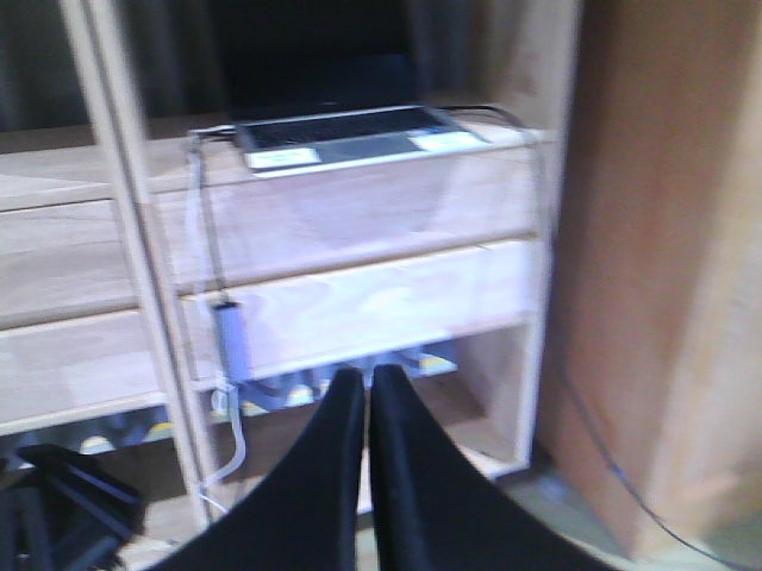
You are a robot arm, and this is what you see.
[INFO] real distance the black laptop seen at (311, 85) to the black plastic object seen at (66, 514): 80.4 centimeters
